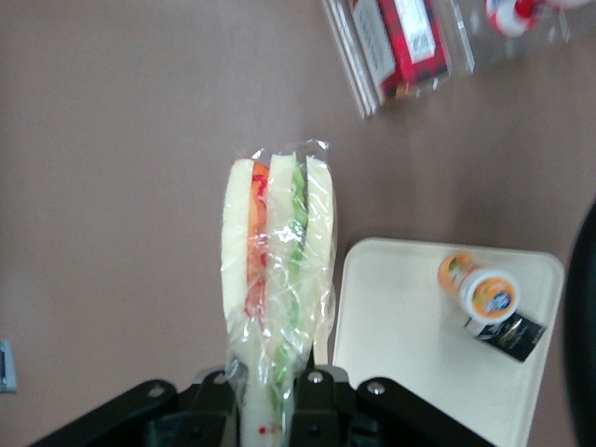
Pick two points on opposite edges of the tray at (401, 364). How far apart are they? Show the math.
Actual size ≈ 27.1 cm
Edges: (339, 308), (546, 355)
Size in pixels = √((546 − 339)² + (355 − 308)²) = 212 px
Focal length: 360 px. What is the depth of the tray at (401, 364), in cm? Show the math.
Distance = focal length × actual size ÷ size in pixels = 360 × 27.1 ÷ 212 = 46.0 cm
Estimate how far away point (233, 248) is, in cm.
14.5
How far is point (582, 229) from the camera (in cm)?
42.4
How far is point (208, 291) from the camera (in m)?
0.43
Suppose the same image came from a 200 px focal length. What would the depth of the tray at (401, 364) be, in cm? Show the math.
Distance = focal length × actual size ÷ size in pixels = 200 × 27.1 ÷ 212 = 25.6 cm
